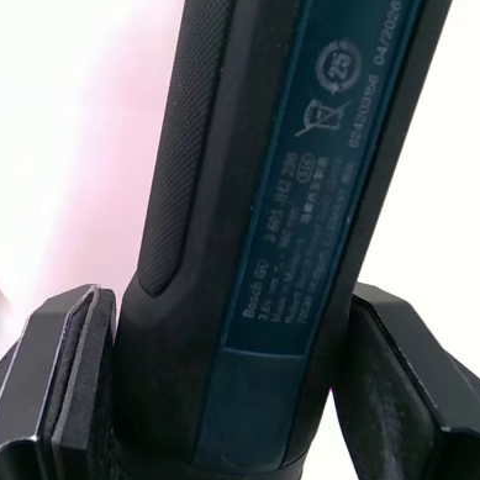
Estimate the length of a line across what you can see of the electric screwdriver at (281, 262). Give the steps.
Actual size ≈ 3.1 cm
Edge pixels: (145, 234), (357, 278)
Apparent size = √((357 - 145)² + (278 - 234)²) = 217 px
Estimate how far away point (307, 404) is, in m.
0.077
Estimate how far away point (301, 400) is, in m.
0.075
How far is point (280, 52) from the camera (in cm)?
5.7
